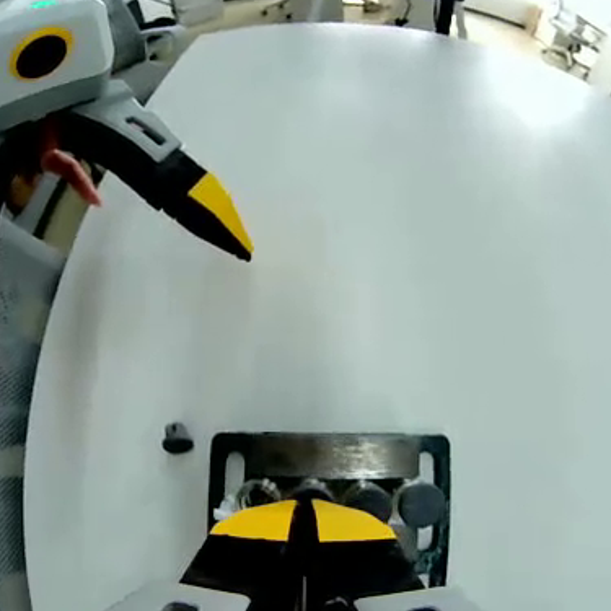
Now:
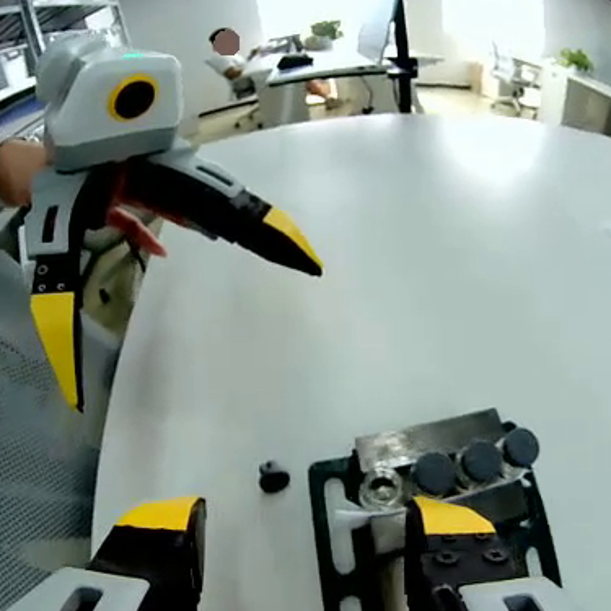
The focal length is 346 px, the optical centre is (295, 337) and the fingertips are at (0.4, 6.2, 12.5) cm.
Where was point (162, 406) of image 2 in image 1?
[92, 346]
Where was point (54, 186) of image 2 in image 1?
out of view
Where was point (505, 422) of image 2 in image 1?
[422, 455]
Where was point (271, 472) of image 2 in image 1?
[175, 437]
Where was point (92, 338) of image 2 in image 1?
[33, 259]
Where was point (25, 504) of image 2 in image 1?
out of view
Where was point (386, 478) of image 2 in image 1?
[266, 493]
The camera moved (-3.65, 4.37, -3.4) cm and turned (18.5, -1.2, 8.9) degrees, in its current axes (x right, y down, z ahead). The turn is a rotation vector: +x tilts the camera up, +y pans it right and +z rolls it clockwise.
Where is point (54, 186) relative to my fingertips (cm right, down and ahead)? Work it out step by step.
In image 1: out of view, so can't triangulate
Estimated depth ≈ 13.7 cm
Right of the camera ≈ -12.7 cm
Down from the camera ≈ -8.0 cm
From the fingertips = (right, down, depth) - fingertips = (-12.7, -8.0, 13.7) - (0.4, 6.2, 12.5) = (-13.1, -14.2, 1.2) cm
Between the fingers? no
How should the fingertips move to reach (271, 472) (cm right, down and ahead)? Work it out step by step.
In image 1: (175, 437)
Lens distortion: small
Corrected for the turn = (175, 437) rotated by (-18.5, 1.2, -8.9) degrees = (192, 596)
Disparity in y = 596 - 472 = 124 px
Pixels from centre = 596 - 337 = 259 px
Depth = (focal length × move down - pixels from centre × move ahead) / disparity = (346 × 4.37 - 259 × (-3.4)) / 124 = (1512.02 - (-880.6)) / 124 = 2392.62 / 124 = 19.3 cm
Right of the camera ≈ -1.4 cm
Down from the camera ≈ 7.9 cm
From the fingertips = (right, down, depth) - fingertips = (-1.4, 7.9, 19.3) - (0.4, 6.2, 12.5) = (-1.8, 1.7, 6.8) cm
Between the fingers? no
